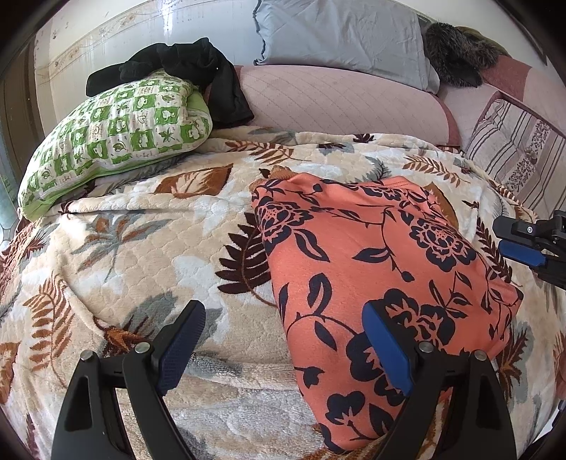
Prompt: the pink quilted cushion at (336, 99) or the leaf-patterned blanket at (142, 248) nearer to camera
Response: The leaf-patterned blanket.

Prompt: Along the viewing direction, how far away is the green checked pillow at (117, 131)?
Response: ~0.257 metres.

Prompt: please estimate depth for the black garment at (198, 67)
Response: ~0.354 metres.

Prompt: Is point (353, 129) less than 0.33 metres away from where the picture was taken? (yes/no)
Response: No.

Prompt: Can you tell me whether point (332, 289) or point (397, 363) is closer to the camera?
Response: Point (397, 363).

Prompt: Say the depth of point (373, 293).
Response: ~0.128 metres.

